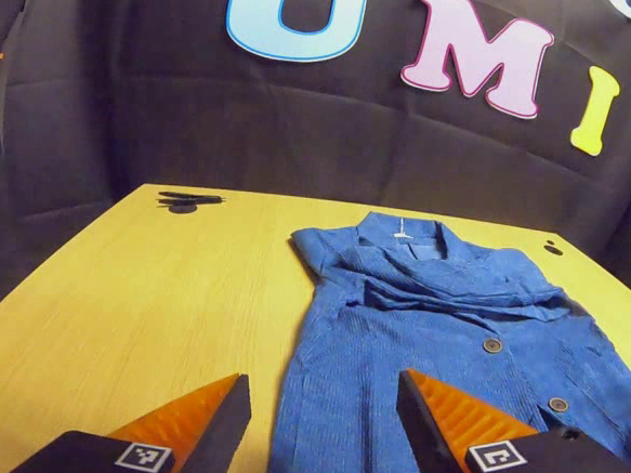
- Between the wooden table near (135, 316) and the blue buttoned garment near (392, 331), what's the distance?
a) 107 mm
b) 443 mm
c) 276 mm
d) 172 mm
- c
- Between the spot at (462, 334) and the spot at (436, 107), what's the distance?
a) 566 mm
b) 318 mm
- a
- Between the spot at (139, 399) and the spot at (505, 447), what's the distance?
a) 273 mm
b) 149 mm
- a
- Between the spot at (240, 41) and the spot at (511, 180), what's the distance?
a) 739 mm
b) 260 mm
c) 438 mm
- a
- Work out how far the blue buttoned garment near (392, 331) is from the camera's viewpoint.
a) 346 mm
b) 195 mm
- a
- camera to the spot at (426, 133) distance pls
a) 714 mm
b) 341 mm
- a
